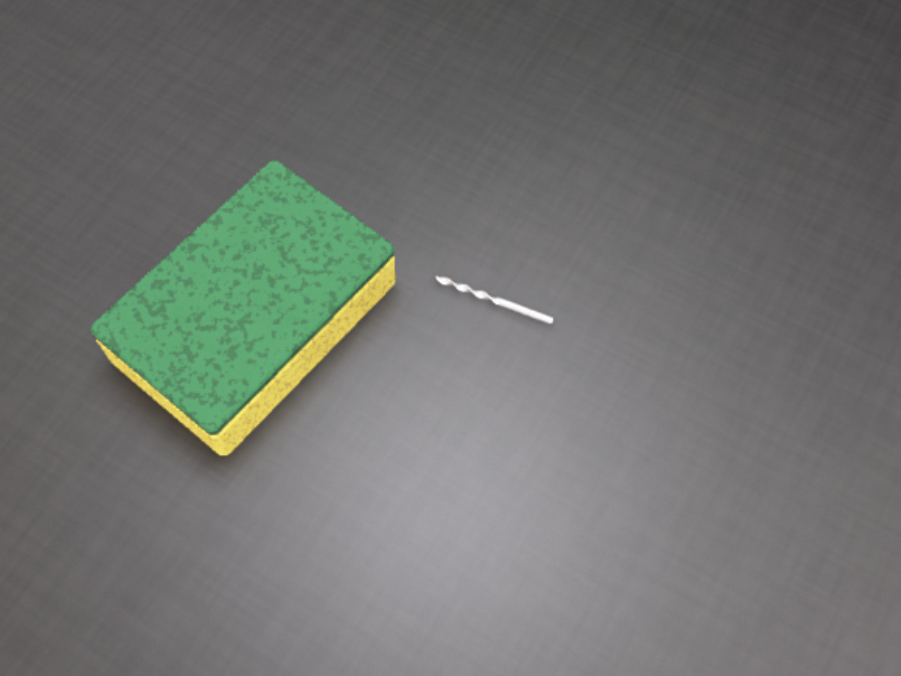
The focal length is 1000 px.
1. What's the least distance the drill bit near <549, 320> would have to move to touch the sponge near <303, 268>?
2 centimeters
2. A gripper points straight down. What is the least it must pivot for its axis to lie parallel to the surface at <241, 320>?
90 deg
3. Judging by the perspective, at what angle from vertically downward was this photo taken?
27 deg
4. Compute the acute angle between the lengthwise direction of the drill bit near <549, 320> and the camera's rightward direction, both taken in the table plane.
23 deg
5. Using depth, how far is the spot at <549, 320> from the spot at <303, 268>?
11 centimeters
